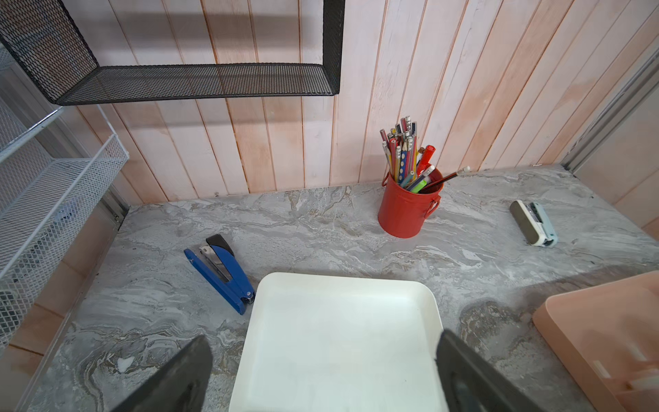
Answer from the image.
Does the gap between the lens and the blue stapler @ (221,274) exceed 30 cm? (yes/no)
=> yes
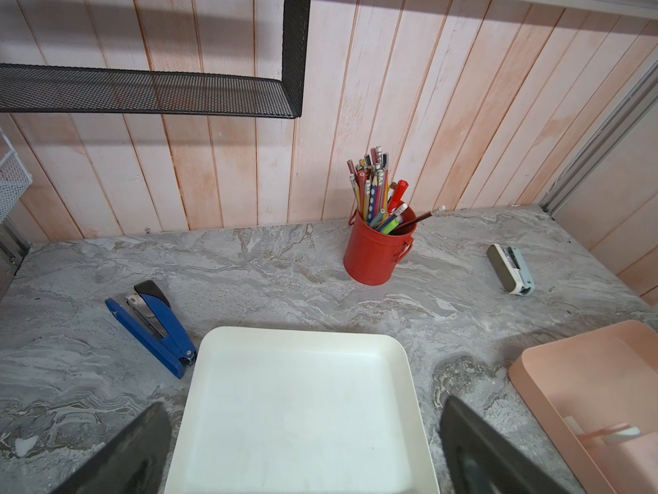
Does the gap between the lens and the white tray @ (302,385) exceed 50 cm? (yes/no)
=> no
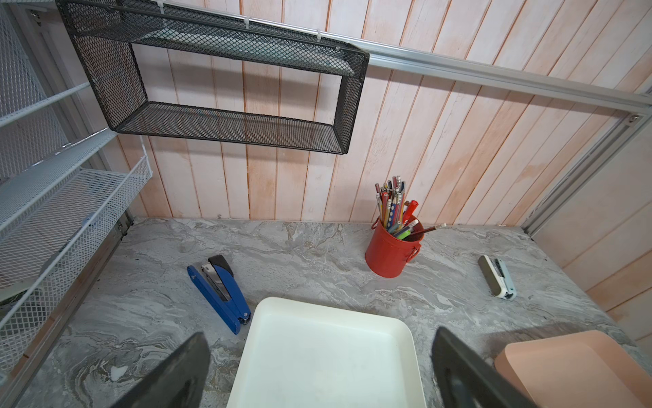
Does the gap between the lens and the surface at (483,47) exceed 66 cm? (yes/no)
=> no
